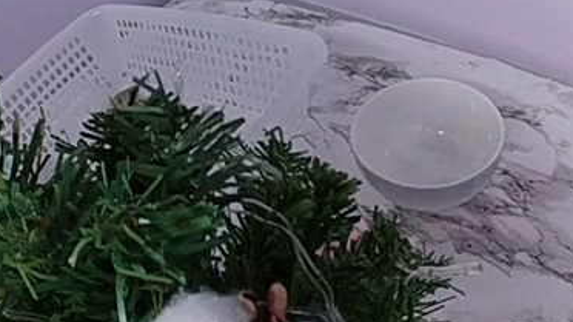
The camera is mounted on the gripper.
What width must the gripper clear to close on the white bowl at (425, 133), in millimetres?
115 mm.
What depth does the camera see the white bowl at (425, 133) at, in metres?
0.438 m.
